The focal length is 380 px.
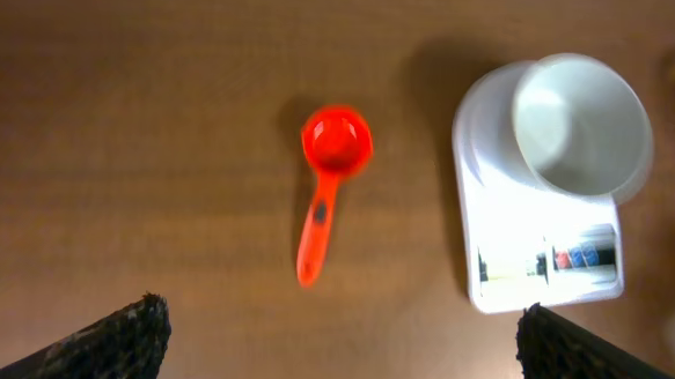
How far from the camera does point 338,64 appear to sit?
1.193 feet

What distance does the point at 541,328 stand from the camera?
8.8cm

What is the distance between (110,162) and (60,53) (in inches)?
4.27

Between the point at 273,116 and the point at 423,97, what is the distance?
0.479ft

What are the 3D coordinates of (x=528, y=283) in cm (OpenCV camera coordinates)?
(17.1, 8.5, 32.9)

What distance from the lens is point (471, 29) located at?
391 millimetres

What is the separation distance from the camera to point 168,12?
35.2 cm

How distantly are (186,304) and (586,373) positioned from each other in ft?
0.97

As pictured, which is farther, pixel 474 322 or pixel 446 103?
pixel 446 103

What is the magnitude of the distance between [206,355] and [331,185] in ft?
0.56

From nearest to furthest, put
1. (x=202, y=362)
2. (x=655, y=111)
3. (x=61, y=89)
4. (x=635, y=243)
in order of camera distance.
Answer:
(x=202, y=362) < (x=61, y=89) < (x=635, y=243) < (x=655, y=111)

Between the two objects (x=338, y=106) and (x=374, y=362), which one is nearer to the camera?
(x=374, y=362)

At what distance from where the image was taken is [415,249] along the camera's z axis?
1.110 feet

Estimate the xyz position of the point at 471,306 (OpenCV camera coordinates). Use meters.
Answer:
(0.122, 0.106, 0.335)

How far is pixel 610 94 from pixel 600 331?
0.22m

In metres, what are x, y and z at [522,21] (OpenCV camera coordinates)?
(0.202, -0.184, 0.401)

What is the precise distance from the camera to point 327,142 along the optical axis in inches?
13.10

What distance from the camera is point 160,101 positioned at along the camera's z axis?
0.34 metres

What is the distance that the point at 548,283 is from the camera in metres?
0.33

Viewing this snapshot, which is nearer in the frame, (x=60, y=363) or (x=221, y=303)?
(x=60, y=363)

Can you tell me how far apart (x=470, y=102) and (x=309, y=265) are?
206 mm

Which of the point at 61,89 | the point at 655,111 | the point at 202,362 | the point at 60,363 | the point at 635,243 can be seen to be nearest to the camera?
the point at 60,363

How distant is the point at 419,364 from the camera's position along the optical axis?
0.32 m
